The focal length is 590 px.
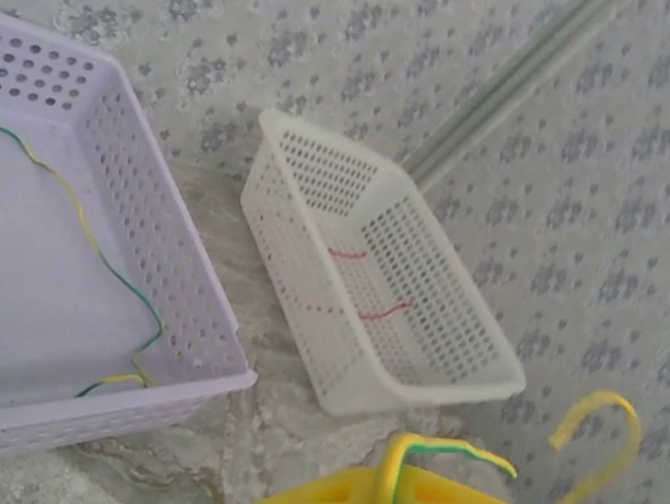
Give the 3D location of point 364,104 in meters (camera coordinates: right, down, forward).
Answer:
(0.037, -0.181, 0.736)

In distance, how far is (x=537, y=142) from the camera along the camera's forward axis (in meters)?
0.78

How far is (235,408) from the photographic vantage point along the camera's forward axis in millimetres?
482

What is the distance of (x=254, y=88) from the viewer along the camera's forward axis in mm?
645

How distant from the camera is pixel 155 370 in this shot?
44.9 centimetres

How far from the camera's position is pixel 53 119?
1.811ft

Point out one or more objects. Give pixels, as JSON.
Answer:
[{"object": "yellow-green cable", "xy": [440, 446]}]

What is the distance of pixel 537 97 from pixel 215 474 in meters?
0.62

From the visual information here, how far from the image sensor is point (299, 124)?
2.181 ft

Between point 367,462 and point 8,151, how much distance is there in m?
0.41

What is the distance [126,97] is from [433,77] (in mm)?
387

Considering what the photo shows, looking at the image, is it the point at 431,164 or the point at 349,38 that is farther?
the point at 431,164

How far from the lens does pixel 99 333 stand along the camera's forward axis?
441mm

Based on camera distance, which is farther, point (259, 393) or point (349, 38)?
point (349, 38)

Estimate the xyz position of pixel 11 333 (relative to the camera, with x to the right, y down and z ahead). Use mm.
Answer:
(-213, 54, 396)

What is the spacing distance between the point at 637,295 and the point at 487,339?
185 millimetres

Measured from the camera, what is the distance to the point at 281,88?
0.66 meters

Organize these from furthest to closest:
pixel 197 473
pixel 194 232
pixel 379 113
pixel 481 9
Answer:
pixel 379 113 → pixel 481 9 → pixel 194 232 → pixel 197 473
